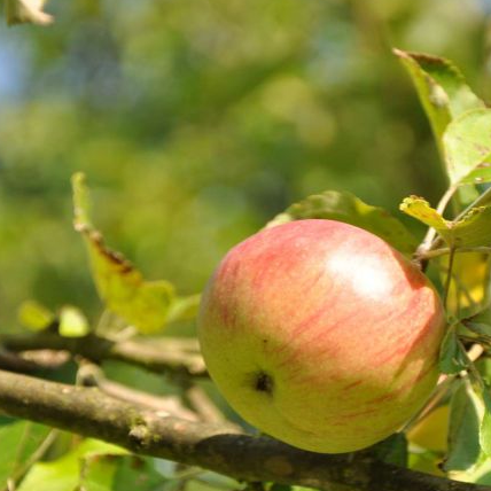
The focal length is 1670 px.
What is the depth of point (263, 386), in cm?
51.1
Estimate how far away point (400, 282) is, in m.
0.51
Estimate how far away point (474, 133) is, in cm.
55.4
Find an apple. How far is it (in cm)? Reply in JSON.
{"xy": [321, 334], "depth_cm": 49.8}
